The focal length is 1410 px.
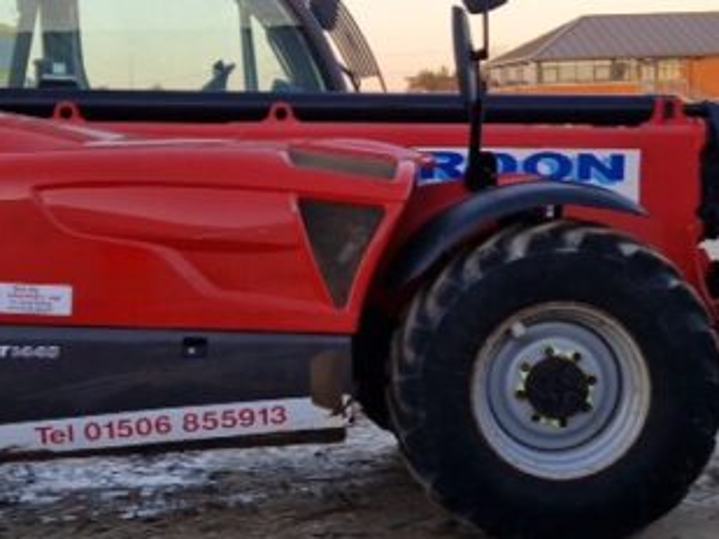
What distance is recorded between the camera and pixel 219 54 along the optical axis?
5668 mm

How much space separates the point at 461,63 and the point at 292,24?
1487mm

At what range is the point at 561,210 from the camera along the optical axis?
14.8 feet

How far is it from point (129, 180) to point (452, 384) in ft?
3.75

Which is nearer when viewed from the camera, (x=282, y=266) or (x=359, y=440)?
(x=282, y=266)

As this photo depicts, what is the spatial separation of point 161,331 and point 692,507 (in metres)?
2.05

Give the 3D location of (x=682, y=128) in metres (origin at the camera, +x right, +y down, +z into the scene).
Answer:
(1.16, -0.51, 5.08)

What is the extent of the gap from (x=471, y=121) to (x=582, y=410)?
0.97 metres

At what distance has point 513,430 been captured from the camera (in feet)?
14.5

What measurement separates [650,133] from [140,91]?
184 centimetres

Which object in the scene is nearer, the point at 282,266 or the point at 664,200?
the point at 282,266

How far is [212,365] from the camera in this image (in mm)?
4200

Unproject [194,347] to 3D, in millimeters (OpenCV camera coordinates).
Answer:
(-494, 232, 4186)

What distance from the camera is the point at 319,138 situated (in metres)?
4.82

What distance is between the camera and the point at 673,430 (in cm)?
434

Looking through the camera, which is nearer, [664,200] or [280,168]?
[280,168]

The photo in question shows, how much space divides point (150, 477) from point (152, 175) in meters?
1.82

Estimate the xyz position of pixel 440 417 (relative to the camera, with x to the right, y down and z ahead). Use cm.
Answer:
(24, 44, 423)

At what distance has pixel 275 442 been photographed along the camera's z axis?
14.1ft

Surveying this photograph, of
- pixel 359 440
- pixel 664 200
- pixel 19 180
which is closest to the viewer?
pixel 19 180

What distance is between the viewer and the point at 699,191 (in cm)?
510

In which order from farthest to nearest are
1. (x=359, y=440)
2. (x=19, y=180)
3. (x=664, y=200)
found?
(x=359, y=440) → (x=664, y=200) → (x=19, y=180)

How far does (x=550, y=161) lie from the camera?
197 inches
